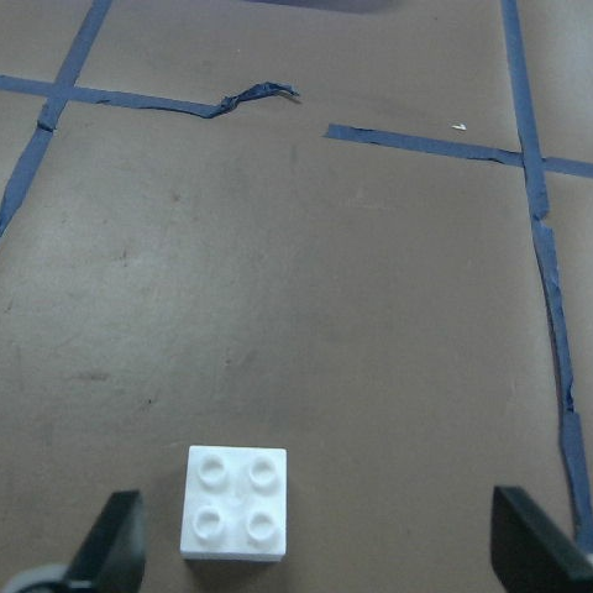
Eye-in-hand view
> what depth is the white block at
7.0 inches
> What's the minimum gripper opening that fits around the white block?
1.2 inches
